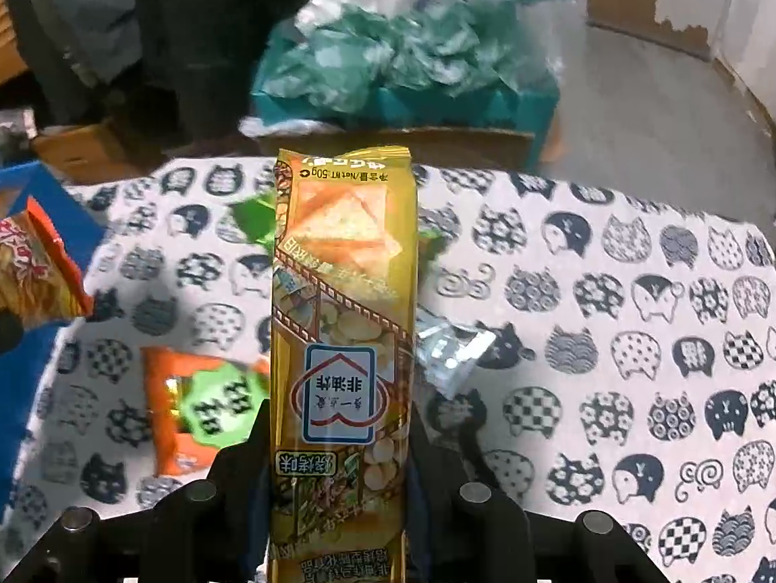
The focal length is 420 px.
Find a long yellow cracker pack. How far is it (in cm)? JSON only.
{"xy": [346, 215], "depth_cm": 10.9}
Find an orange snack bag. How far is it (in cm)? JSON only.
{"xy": [12, 265], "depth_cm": 14.3}
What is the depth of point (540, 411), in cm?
24.1
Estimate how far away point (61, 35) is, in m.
0.435
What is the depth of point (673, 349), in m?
0.229
